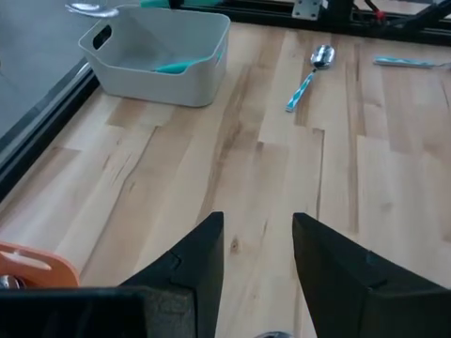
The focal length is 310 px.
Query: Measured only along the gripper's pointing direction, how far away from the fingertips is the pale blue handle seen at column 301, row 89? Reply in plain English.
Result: 15.2 in ahead.
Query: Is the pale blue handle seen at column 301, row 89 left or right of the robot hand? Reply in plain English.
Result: Going by the photo, right.
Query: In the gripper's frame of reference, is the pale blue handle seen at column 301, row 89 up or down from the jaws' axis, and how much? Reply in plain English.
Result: Approximately 0.6 in up.
